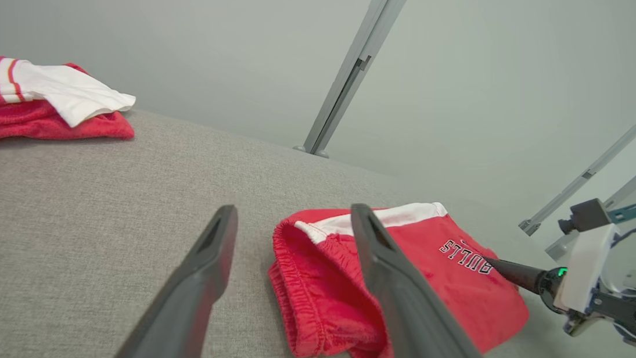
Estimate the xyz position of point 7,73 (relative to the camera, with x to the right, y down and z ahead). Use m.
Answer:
(-0.286, -0.099, 0.237)

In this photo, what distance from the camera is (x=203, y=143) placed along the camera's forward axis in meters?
0.342

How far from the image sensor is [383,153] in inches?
33.24

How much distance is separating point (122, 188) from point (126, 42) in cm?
45.2

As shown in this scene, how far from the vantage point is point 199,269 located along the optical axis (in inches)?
2.86

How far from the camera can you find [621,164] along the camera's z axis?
1017 mm

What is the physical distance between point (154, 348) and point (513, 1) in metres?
0.891

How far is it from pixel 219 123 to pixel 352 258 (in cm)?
56.3

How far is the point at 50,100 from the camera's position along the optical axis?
217mm

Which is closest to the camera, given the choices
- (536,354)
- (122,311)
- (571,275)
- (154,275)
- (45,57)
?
(122,311)

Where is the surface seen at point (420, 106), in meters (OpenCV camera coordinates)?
(0.272, -0.190, 0.778)

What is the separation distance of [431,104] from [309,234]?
70.0 cm

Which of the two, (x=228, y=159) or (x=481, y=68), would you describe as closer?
(x=228, y=159)

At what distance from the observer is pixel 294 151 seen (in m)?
0.446

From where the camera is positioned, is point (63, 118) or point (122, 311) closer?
point (122, 311)

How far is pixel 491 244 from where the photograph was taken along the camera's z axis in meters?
0.464

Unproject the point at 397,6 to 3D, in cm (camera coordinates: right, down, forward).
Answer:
(16.7, -36.3, 62.0)

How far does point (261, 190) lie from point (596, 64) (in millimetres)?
1040

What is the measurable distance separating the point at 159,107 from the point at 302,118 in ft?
1.070

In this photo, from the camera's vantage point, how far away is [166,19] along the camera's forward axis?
0.525 meters

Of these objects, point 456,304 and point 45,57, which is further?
point 45,57

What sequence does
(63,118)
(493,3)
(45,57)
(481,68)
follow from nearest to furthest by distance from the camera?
1. (63,118)
2. (45,57)
3. (493,3)
4. (481,68)

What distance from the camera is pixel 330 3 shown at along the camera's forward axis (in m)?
0.580
